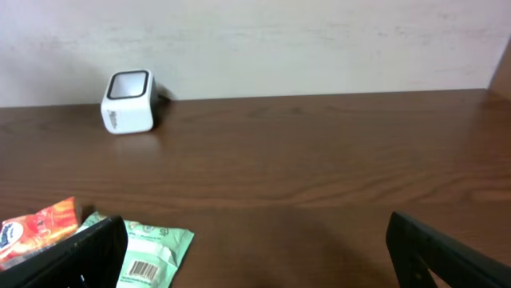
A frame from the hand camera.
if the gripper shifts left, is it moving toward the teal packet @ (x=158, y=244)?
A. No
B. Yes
B.
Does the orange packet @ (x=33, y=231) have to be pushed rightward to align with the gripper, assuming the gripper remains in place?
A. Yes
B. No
A.
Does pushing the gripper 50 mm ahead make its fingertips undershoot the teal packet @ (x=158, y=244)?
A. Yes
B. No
A.
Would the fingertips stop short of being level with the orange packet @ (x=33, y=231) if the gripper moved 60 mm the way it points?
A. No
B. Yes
B.
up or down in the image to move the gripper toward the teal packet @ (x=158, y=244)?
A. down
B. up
A.
